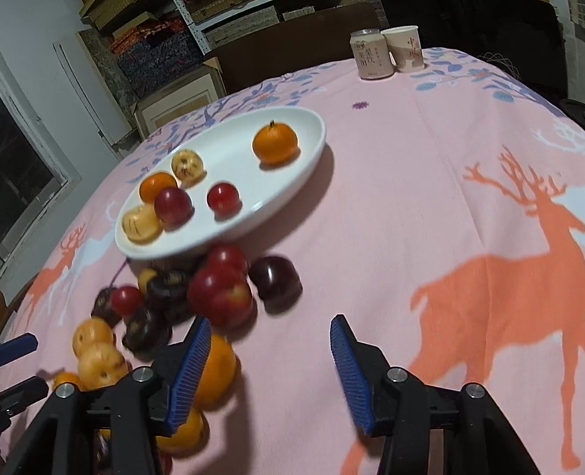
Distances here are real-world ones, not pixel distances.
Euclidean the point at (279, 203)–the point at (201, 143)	24cm
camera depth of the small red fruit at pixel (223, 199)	23cm
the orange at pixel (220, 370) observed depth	13cm
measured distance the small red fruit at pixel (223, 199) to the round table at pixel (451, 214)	18cm
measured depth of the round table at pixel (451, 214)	17cm
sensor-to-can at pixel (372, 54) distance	39cm
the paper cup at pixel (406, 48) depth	37cm
